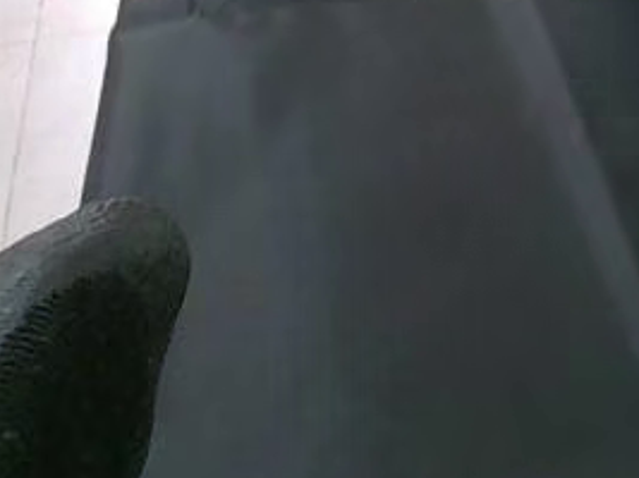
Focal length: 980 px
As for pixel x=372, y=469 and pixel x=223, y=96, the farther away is pixel x=223, y=96.
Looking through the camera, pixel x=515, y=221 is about 273 mm away.
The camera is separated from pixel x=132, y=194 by 298 mm.
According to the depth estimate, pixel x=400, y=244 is 272 mm from the camera.
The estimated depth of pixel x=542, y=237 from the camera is 268 mm.
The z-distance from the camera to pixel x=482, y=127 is 300 mm.
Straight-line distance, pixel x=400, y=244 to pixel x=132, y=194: 83 mm.
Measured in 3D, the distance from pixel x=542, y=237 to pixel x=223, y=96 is 119 mm.
